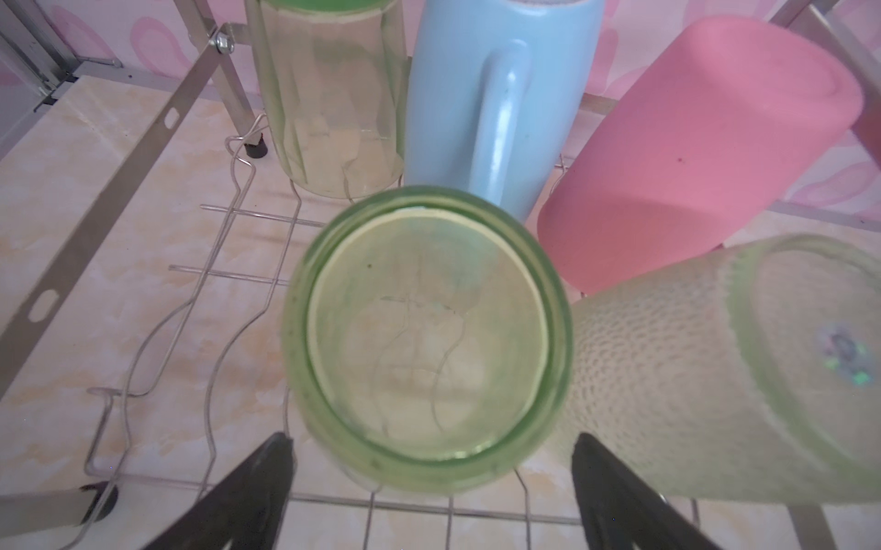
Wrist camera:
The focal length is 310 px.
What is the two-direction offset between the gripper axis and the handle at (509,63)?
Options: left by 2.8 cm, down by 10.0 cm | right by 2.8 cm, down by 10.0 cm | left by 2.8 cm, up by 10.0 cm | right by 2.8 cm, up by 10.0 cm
right by 2.8 cm, up by 10.0 cm
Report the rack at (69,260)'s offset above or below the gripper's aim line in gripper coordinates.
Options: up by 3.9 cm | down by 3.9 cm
up by 3.9 cm
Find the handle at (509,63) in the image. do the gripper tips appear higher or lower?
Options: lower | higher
lower
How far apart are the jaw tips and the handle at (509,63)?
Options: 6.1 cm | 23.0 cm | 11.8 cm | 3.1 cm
11.8 cm
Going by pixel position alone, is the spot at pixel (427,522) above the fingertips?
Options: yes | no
no
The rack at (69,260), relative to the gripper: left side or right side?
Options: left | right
left
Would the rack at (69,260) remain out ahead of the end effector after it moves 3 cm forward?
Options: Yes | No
Yes
